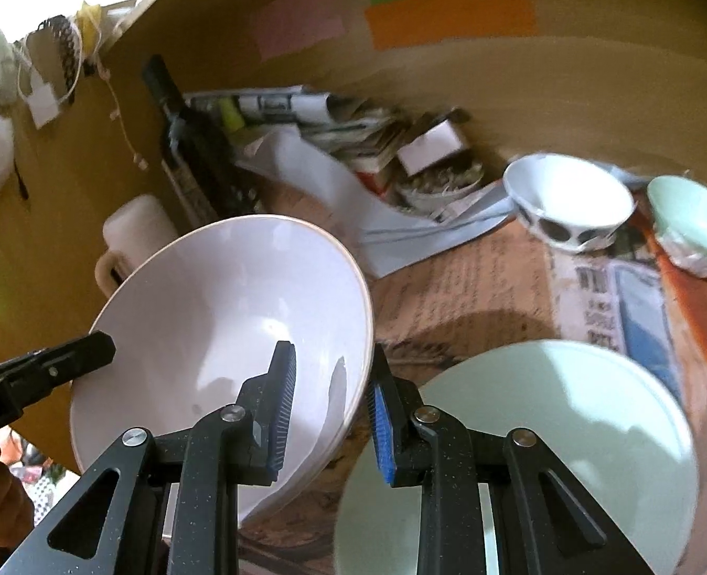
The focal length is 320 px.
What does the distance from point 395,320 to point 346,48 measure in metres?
0.348

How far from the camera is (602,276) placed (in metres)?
0.229

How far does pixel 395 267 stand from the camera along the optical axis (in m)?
0.314

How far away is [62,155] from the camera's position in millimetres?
238

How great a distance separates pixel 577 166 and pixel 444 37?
214mm

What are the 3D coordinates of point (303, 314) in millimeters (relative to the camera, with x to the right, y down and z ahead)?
(-24, 14, 159)

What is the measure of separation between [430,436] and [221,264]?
0.146 metres

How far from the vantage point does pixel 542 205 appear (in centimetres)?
31.8

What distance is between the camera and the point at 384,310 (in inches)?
11.00

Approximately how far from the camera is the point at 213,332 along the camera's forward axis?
0.587 feet

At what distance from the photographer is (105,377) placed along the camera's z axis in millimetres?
132

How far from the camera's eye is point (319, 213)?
332 millimetres

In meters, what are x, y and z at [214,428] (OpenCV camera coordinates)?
(-0.033, 0.035, 0.069)

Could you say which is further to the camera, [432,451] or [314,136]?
[314,136]

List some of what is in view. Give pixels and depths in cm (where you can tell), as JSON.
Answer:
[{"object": "pale green plate", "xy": [570, 425], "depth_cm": 14.9}, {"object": "large pale bowl", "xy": [229, 304], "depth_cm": 17.9}, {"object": "small mint bowl", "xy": [696, 220]}]

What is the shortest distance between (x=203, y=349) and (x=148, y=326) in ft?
0.120

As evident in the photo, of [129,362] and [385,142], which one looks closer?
[129,362]

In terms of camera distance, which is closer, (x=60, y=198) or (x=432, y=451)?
(x=432, y=451)
